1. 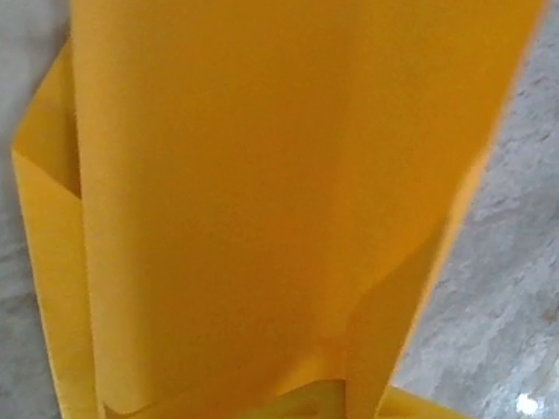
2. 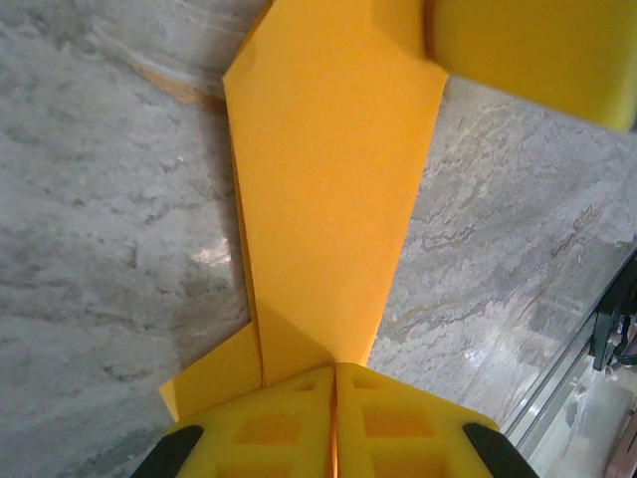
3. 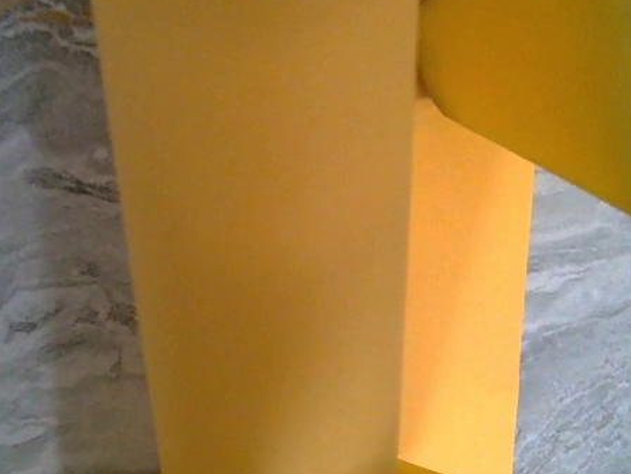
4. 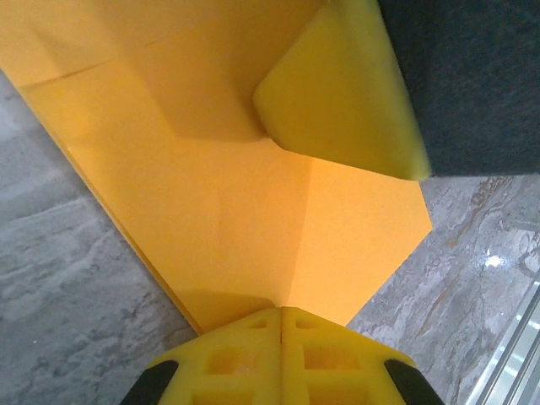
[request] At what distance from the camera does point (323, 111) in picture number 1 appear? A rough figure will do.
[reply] It's roughly 93 millimeters from the lens.
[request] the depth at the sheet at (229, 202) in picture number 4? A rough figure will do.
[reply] The camera is 83 millimeters from the sheet at (229, 202) in picture number 4.
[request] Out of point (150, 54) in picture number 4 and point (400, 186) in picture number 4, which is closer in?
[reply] Point (150, 54) in picture number 4 is nearer the lens.
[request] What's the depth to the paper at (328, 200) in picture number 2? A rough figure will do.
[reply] Estimated at 74 millimeters.
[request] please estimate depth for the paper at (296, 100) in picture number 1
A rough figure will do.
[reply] Approximately 90 millimeters.
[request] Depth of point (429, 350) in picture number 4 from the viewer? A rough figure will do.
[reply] I'd estimate 142 millimeters.
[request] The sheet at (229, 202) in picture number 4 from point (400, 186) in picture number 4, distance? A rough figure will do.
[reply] approx 69 millimeters
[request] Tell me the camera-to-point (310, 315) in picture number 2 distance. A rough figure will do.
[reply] About 78 millimeters from the camera.
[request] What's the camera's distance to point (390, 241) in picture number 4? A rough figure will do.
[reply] Approximately 121 millimeters.
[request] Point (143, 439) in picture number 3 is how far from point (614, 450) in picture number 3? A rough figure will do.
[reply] ~113 millimeters
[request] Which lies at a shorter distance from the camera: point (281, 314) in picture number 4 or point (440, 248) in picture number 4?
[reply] Point (281, 314) in picture number 4 is nearer the lens.
